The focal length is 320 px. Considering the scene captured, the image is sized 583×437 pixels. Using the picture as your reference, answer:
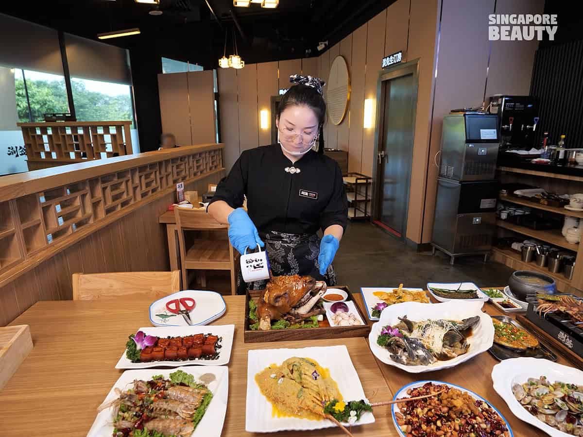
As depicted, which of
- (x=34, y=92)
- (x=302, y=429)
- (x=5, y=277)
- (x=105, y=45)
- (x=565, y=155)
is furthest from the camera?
(x=105, y=45)

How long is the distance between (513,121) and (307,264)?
12.2 ft

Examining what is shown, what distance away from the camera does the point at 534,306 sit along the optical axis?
1.24 m

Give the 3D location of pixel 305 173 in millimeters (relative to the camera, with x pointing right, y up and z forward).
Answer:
(73, 238, 1719)

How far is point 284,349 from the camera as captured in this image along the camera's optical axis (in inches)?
42.5

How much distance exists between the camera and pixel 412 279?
3.63 metres

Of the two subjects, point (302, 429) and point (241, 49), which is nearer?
point (302, 429)

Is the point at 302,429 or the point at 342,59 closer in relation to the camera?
the point at 302,429

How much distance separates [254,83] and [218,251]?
7.17 meters

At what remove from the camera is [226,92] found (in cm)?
906

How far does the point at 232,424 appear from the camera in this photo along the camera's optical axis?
0.83 m

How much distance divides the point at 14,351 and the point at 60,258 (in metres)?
0.75

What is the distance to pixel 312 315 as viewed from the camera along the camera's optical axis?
4.08 feet

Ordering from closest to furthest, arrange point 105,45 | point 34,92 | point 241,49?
1. point 34,92
2. point 105,45
3. point 241,49

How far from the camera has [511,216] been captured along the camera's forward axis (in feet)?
13.1

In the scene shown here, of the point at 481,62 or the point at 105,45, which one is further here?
the point at 105,45

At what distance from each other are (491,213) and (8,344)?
4482 mm

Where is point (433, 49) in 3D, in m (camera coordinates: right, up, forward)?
(1.71, 2.03, 3.90)

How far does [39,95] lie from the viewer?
5383mm

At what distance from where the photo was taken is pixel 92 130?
4477 millimetres

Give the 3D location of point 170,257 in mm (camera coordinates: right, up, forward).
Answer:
(-1176, -380, 3150)

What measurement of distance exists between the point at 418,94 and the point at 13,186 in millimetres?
4360

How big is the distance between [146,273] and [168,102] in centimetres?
741
